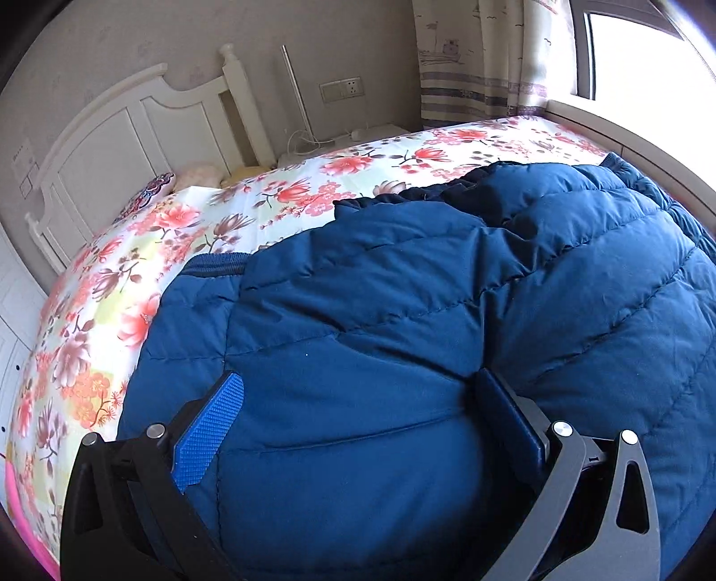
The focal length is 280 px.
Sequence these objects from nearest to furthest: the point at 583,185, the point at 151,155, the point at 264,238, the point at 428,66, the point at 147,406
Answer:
the point at 147,406 < the point at 583,185 < the point at 264,238 < the point at 428,66 < the point at 151,155

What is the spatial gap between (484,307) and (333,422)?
0.080 meters

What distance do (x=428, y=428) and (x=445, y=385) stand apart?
0.019 meters

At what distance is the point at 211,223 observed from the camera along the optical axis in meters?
0.348

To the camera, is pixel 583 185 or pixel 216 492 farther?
pixel 583 185

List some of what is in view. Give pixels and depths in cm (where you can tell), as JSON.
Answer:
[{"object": "white headboard", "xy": [134, 134]}, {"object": "curtain", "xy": [483, 58]}, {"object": "floral bed sheet", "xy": [134, 268], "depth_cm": 27.1}]

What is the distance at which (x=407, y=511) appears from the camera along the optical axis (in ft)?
0.235

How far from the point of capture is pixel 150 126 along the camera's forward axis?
71.7cm

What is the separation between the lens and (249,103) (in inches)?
31.67

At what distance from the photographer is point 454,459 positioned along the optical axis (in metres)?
0.083

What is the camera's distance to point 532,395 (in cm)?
8.8

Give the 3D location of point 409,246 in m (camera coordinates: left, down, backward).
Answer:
(-0.025, -0.024, -0.138)

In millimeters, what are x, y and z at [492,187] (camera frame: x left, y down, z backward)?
(-85, -70, -154)

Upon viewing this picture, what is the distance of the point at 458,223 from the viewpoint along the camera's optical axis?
14.8 centimetres

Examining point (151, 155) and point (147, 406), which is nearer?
point (147, 406)

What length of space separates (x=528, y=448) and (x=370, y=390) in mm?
63

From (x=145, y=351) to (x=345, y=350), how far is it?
130mm

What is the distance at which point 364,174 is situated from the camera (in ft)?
1.116
